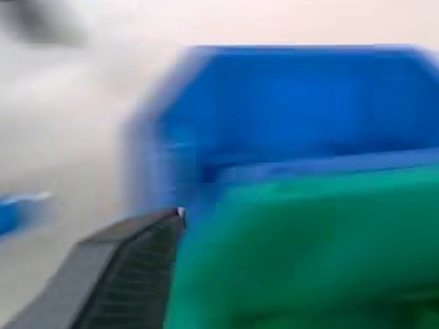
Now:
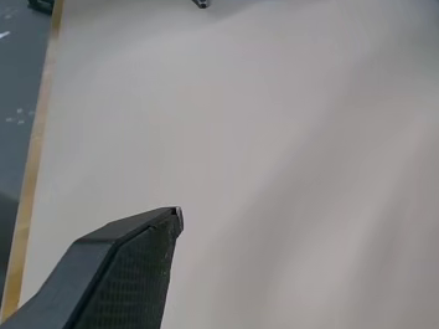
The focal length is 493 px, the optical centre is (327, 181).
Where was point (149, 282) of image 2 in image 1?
on the gripper
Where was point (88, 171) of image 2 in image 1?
out of view
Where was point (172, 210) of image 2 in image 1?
on the gripper
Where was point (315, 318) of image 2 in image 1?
out of view
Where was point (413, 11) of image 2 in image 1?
hidden
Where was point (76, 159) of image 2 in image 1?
out of view
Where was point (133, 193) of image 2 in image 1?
out of view
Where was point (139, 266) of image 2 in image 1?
on the gripper
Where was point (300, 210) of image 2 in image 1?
out of view
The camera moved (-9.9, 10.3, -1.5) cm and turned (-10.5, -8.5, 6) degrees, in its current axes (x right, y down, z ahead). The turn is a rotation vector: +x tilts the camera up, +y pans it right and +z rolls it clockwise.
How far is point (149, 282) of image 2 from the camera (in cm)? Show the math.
Match in image 1: it moves with the camera, so can't triangulate
Depth by eye ≈ 8.4 cm
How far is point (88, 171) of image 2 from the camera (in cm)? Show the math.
Match in image 1: out of view, so can't triangulate
Depth by eye ≈ 19.3 cm
